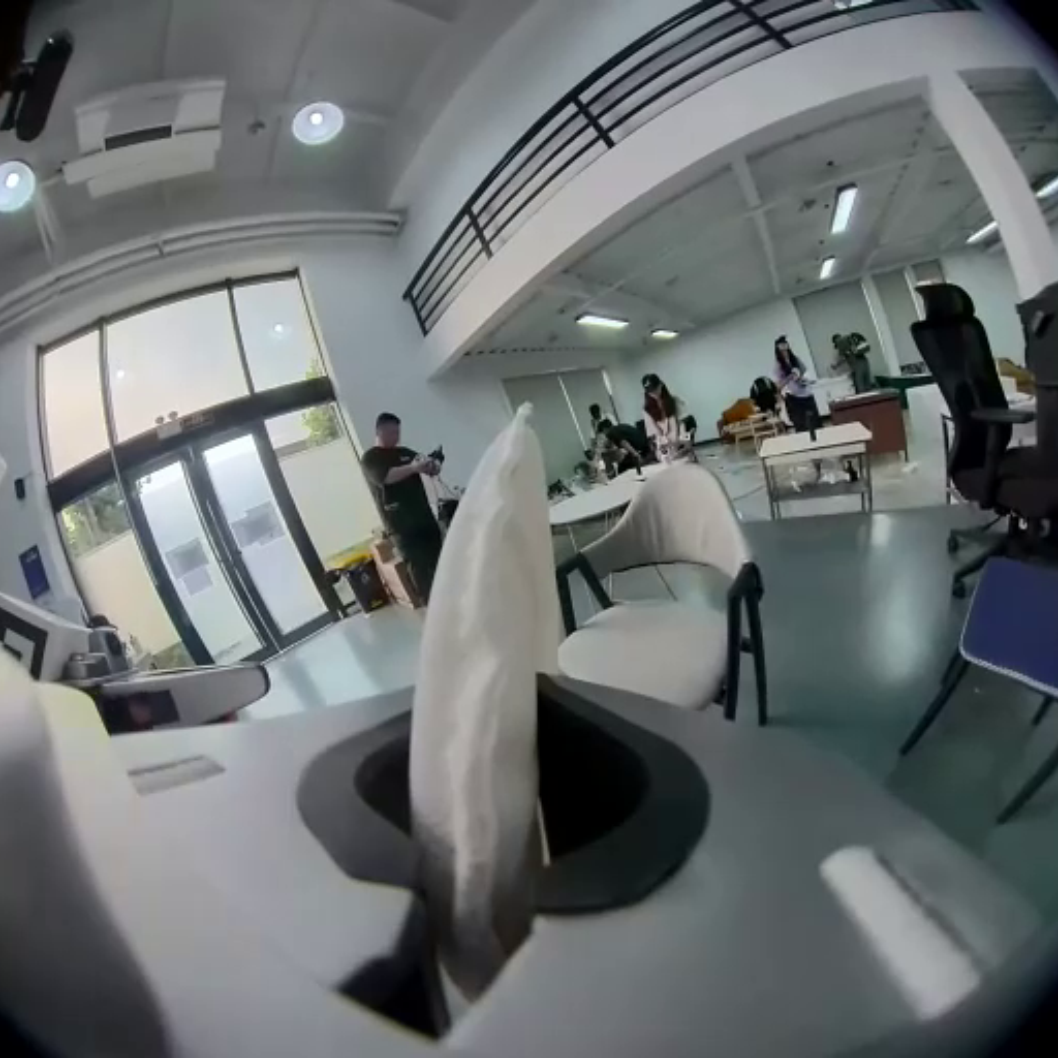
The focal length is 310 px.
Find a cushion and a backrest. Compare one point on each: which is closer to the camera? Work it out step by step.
Cushion: pixel (660, 647), depth ≈ 65.1 cm
Backrest: pixel (678, 515), depth ≈ 80.8 cm
Compare the depths: 65.1 < 80.8
Closer to the camera: cushion
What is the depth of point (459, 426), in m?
4.071
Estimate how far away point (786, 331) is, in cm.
395.3
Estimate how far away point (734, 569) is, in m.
0.584
